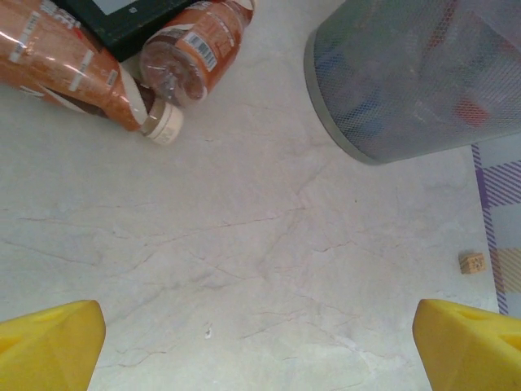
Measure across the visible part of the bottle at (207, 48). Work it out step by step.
Physical size: about 5.5 cm
Edge pixels: (172, 20), (229, 65)
Size in the image = sqrt((229 - 172)^2 + (65 - 20)^2) = 73 px
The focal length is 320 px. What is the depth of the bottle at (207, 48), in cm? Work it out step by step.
Depth = focal length * physical size / size in the image = 320 * 5.5 / 73 = 24.1 cm
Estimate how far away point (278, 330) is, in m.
0.300
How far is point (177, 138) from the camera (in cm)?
27.9
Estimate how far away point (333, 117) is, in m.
0.377
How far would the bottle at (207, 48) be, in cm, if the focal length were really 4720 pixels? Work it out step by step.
Depth = focal length * physical size / size in the image = 4720 * 5.5 / 73 = 355.6 cm
